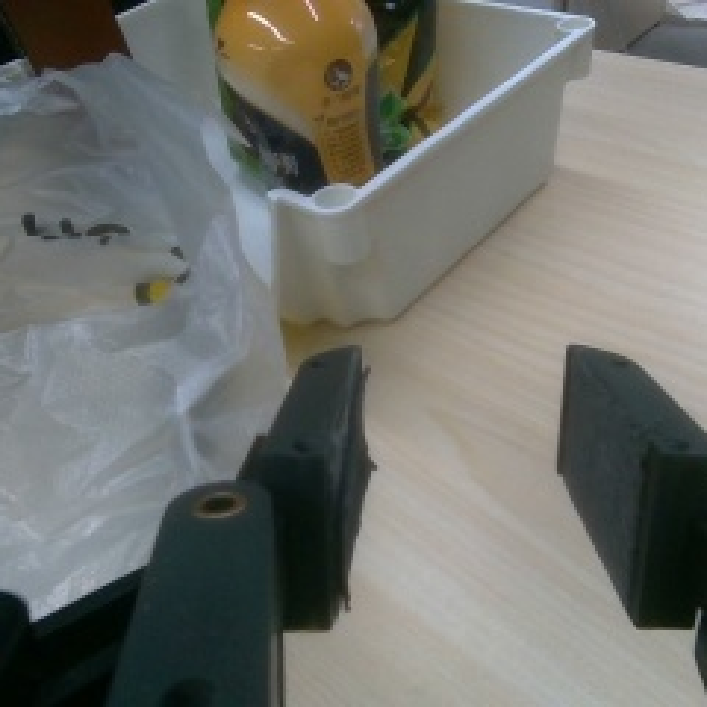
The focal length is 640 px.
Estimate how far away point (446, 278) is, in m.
0.32
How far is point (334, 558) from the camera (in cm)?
7.6
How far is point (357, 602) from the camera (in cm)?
21.3
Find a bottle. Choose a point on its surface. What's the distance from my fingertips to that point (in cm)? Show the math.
Where the fingertips would meet: pixel (455, 391), depth ≈ 11.2 cm
Bottle: pixel (296, 45), depth ≈ 21.7 cm
Forward = object depth - fingertip depth = 21.7 - 11.2 = 10.5 cm
Right of the fingertips ≈ -4.6 cm
Down from the fingertips ≈ -11.1 cm
Distance = sqrt(forward^2 + right^2 + down^2) = sqrt(10.5^2 + (-4.6)^2 + (-11.1)^2) = 16.0 cm
